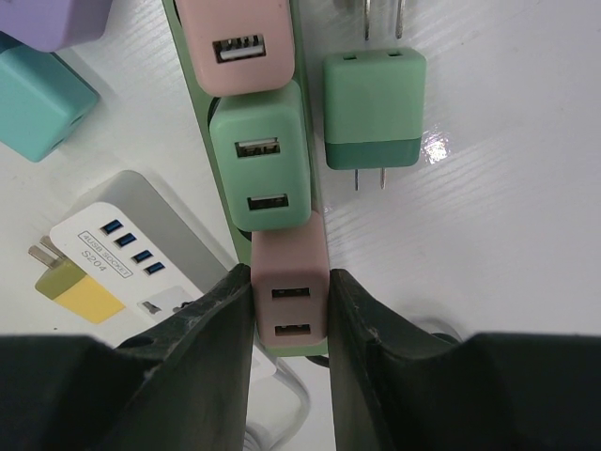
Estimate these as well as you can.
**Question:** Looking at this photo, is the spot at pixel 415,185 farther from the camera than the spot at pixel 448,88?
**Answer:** yes

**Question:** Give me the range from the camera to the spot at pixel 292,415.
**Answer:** Roughly 34.1 cm from the viewpoint.

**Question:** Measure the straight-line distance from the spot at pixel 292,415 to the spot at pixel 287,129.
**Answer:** The distance is about 31.7 cm.

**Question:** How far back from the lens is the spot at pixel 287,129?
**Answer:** The spot at pixel 287,129 sits about 10.0 cm away.

